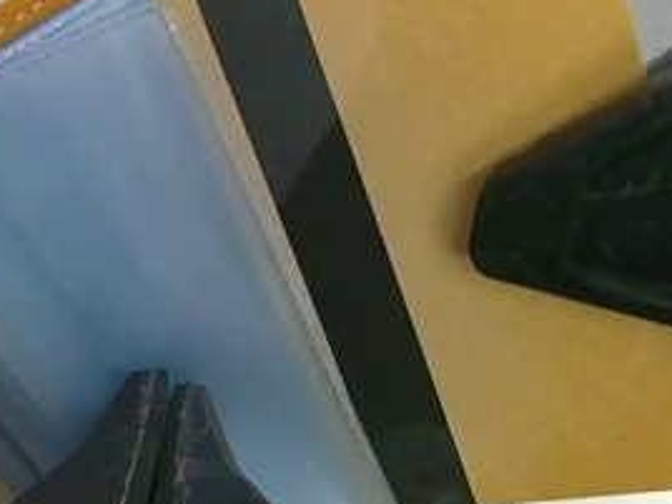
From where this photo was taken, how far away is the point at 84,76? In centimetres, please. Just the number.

13.1

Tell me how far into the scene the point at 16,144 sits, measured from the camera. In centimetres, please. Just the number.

12.9

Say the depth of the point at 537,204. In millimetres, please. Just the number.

115

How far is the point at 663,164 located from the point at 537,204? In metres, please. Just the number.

0.014

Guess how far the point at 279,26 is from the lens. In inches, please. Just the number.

4.6

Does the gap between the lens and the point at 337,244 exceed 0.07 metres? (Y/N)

Y

